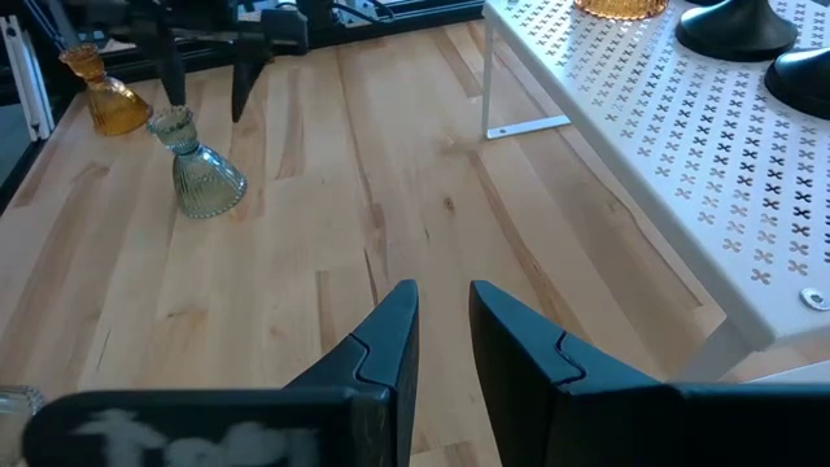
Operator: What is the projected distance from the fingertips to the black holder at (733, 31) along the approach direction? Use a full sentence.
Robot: Projected onto the approach axis, the distance from the fingertips to the black holder at (733, 31) comes to 20.0 cm.
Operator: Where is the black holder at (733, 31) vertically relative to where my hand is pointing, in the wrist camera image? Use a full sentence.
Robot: Seen from the wrist camera, the black holder at (733, 31) sits off the gripper axis vertically, at 8.2 cm up.
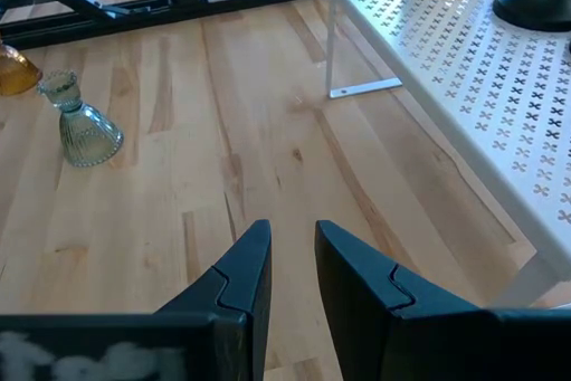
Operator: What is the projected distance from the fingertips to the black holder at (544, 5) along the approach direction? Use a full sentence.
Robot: Projected onto the approach axis, the distance from the fingertips to the black holder at (544, 5) comes to 19.9 cm.
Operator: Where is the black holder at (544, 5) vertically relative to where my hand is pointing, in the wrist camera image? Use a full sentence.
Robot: Seen from the wrist camera, the black holder at (544, 5) sits off the gripper axis vertically, at 8.2 cm up.
